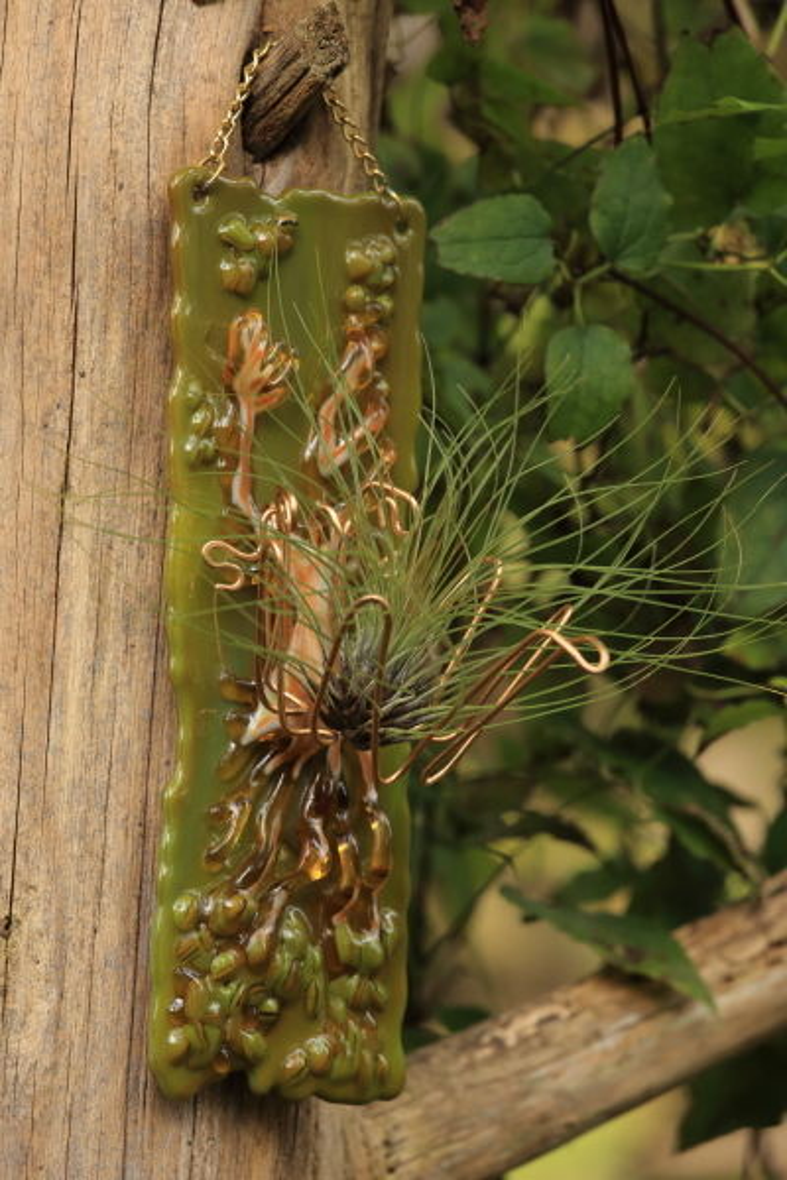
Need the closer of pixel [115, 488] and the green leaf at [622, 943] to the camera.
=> pixel [115, 488]
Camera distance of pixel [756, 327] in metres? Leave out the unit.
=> 0.467
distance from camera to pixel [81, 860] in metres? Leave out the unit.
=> 0.364
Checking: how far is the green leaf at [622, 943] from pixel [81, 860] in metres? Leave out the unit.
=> 0.144
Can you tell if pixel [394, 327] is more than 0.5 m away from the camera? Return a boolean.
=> false
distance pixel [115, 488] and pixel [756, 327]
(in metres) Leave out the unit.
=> 0.194
